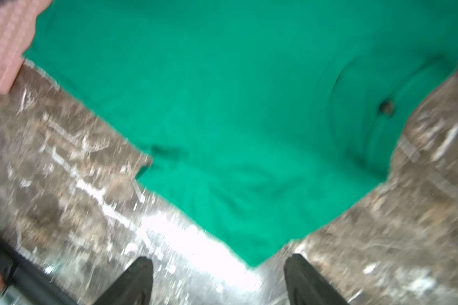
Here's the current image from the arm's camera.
Centering the tool tip on the green cloth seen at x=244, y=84 calls for a sideways translation of 0.034 m to the right.
The axial distance from the jaws to the green cloth is 0.211 m.
